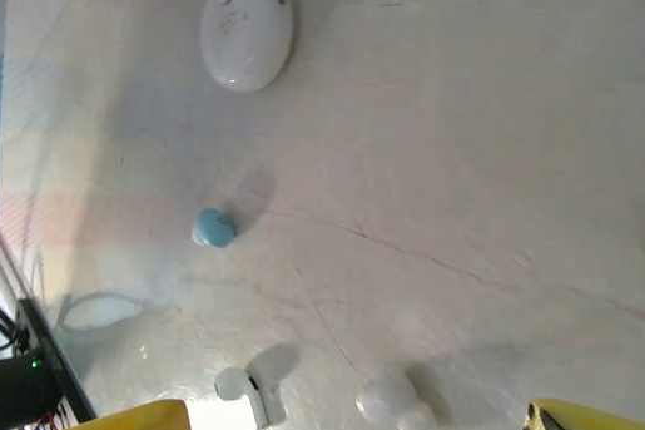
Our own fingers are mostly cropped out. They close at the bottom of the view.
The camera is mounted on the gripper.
On which side, left or right, of the fingers is the small white stemmed earbud at <248, 394>? Reply in plain English. It's left for the small white stemmed earbud at <248, 394>.
Ignoring left-right and up-down, how far ahead of the fingers along the gripper's pointing direction is the small white stemmed earbud at <248, 394>? Roughly is fine. Reply in plain English. Close to 11 cm.
